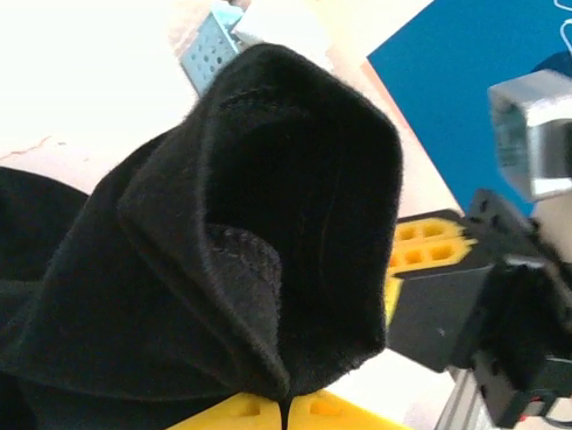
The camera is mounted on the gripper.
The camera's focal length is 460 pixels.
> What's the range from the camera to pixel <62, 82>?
Approximately 43.4 centimeters.
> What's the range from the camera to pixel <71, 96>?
Approximately 43.4 centimeters.
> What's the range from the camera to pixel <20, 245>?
Approximately 29.1 centimeters.
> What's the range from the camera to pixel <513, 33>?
Approximately 60.1 centimeters.
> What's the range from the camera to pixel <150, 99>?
Approximately 51.1 centimeters.
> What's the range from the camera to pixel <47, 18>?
Approximately 45.9 centimeters.
